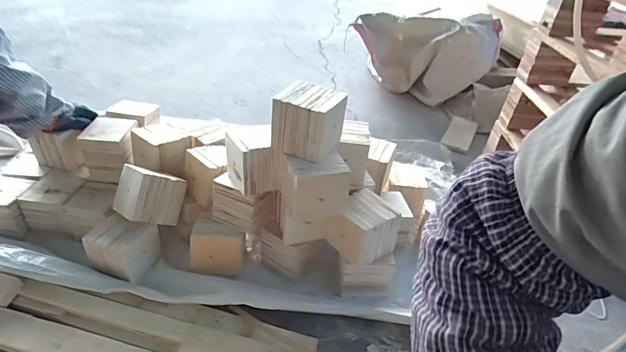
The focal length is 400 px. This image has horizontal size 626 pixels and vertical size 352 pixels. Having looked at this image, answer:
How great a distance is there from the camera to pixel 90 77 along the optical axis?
157.5 centimetres

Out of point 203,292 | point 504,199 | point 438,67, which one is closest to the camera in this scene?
point 504,199

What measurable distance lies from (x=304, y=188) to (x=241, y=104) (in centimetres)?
96.2

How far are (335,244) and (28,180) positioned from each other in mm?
662

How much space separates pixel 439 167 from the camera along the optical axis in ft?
3.82

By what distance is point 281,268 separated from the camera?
79.7cm

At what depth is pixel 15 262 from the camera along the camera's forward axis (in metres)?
0.70

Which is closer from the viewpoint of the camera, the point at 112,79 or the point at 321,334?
the point at 321,334

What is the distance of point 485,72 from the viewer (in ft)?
4.90

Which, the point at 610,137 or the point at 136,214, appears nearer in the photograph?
the point at 610,137

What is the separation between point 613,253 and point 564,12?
0.91 metres

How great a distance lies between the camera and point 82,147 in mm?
851

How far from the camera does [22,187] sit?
0.83 meters

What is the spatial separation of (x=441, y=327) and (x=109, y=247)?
2.075 ft

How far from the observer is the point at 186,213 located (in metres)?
0.82

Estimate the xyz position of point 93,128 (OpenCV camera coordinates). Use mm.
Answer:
(-476, -104, 870)

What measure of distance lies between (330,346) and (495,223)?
50.9 centimetres

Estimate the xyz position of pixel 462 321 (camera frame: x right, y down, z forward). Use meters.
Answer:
(0.104, 0.101, 0.278)

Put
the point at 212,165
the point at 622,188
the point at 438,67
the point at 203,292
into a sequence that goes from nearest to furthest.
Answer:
the point at 622,188 → the point at 203,292 → the point at 212,165 → the point at 438,67

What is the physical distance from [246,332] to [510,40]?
1.79 meters

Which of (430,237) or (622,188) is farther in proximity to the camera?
(430,237)

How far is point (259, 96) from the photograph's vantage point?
62.71 inches

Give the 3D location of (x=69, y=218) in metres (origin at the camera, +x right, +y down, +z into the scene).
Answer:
(-0.495, 0.087, 0.813)
